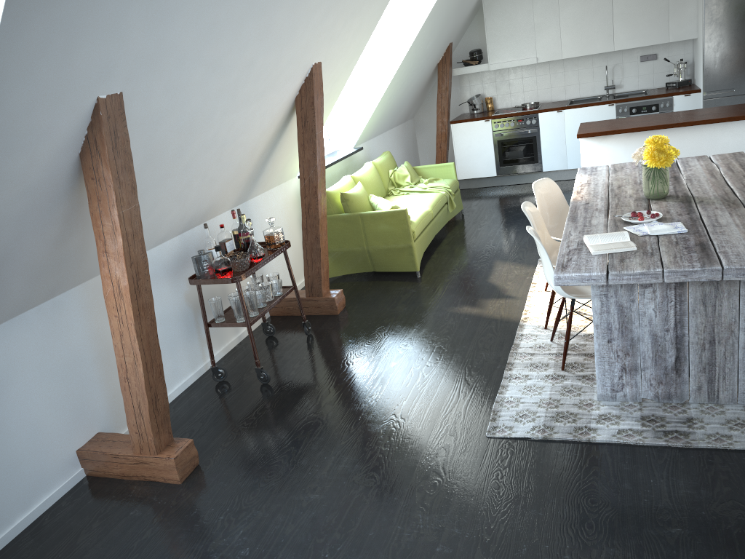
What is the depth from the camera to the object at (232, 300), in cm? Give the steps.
Opposite edges: (236, 291), (236, 317)
Real size across the view ≈ 17.0 cm
Apparent size = 317 − 291 = 26 px
Focal length ≈ 650 px
Distance from the camera = focal length × real size ÷ apparent size = 650 × 17.0 ÷ 26 = 425.0 cm
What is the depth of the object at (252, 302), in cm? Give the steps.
Opposite edges: (249, 290), (253, 317)
Real size across the view ≈ 17.3 cm
Apparent size = √((253 − 249)² + (317 − 290)²) = 27 px
Distance from the camera = focal length × real size ÷ apparent size = 650 × 17.3 ÷ 27 = 416.5 cm
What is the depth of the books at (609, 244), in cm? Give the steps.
Opposite edges: (587, 247), (633, 242)
Real size across the view ≈ 23.0 cm
Apparent size = √((633 − 587)² + (247 − 242)²) = 46 px
Distance from the camera = focal length × real size ÷ apparent size = 650 × 23.0 ÷ 46 = 325.0 cm
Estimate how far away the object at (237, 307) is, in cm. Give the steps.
Opposite edges: (232, 293), (242, 322)
Real size across the view ≈ 19.7 cm
Apparent size = √((242 − 232)² + (322 − 293)²) = 31 px
Distance from the camera = focal length × real size ÷ apparent size = 650 × 19.7 ÷ 31 = 413.1 cm
